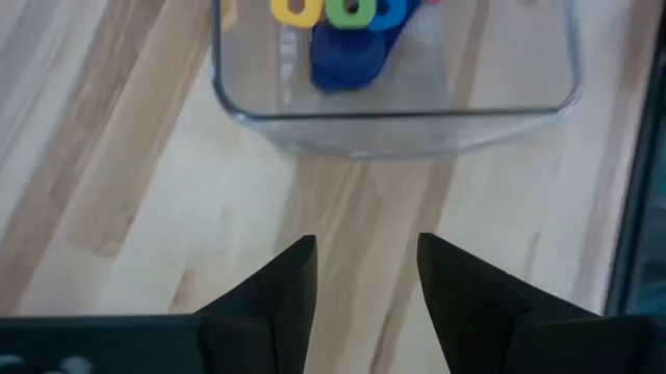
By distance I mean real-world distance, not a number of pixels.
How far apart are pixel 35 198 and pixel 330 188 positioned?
0.635 feet

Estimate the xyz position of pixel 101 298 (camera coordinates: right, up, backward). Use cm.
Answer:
(-14.9, -6.9, -21.1)

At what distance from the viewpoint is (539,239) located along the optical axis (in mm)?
234

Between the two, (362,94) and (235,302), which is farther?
(362,94)

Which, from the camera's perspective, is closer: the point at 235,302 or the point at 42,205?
the point at 235,302

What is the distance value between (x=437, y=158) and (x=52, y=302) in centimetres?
26.9

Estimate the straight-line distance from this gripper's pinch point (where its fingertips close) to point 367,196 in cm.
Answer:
12.4

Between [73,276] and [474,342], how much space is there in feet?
0.80

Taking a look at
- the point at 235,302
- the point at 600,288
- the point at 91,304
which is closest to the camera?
the point at 235,302

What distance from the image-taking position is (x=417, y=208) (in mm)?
233

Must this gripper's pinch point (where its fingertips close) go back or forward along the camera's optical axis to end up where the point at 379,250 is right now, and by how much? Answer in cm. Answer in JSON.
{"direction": "forward", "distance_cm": 11.7}

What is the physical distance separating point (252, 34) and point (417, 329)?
0.24 meters

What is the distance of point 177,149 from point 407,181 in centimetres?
16.0

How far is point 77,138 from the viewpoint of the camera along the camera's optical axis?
22.6 centimetres

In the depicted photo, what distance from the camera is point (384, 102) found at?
0.24 metres

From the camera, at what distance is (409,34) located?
252 mm

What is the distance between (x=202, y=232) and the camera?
22.2 centimetres

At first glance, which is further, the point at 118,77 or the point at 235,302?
the point at 118,77

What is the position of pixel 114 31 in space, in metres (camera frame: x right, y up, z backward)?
(-0.159, 0.114, -0.239)

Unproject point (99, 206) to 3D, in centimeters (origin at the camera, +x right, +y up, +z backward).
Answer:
(-15.6, -1.0, -22.0)

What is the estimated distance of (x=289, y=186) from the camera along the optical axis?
230 millimetres

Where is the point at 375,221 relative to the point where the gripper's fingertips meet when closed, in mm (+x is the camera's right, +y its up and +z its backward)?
(16, -2, -120)

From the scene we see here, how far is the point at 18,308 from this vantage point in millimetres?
208

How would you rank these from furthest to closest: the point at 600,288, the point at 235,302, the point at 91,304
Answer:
the point at 600,288, the point at 91,304, the point at 235,302

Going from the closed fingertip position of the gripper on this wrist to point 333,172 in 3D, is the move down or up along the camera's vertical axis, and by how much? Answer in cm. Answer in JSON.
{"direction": "up", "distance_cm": 3.1}

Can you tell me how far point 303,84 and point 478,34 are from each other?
139mm

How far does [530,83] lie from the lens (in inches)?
9.91
